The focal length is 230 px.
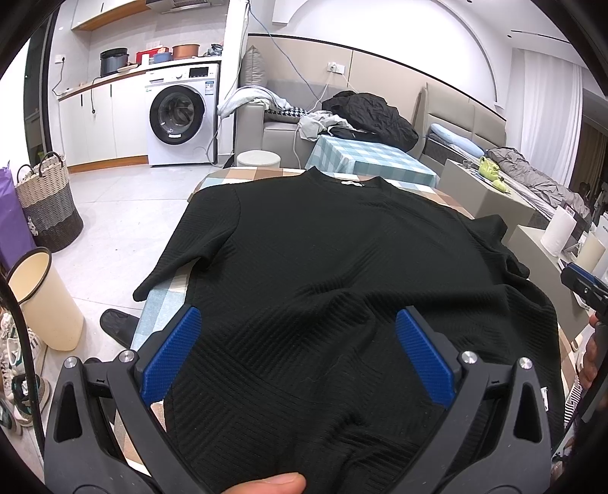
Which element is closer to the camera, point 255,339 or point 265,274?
point 255,339

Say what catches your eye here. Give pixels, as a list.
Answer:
- checked tablecloth [160, 315]
- cream bin [42, 300]
- woven basket [49, 209]

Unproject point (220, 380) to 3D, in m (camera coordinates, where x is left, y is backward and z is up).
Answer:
(0.074, -0.189, -0.134)

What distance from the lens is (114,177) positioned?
1.887m

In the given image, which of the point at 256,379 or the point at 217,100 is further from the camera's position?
the point at 217,100

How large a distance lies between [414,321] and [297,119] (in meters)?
2.229

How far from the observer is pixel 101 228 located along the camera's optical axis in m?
1.237

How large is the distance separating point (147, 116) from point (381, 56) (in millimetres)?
2620

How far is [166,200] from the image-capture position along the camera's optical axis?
5.302 ft

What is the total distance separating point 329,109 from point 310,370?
217.6 cm

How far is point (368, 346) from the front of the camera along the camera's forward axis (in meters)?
0.251

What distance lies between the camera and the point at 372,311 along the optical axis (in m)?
0.283

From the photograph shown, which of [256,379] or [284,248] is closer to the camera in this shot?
[256,379]

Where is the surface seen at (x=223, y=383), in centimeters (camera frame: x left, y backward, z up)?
(7.1, -18.7, -13.6)

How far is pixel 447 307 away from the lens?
294 mm

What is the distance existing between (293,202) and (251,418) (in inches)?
15.72

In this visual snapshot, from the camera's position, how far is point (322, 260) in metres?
0.358

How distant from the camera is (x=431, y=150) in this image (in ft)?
7.666
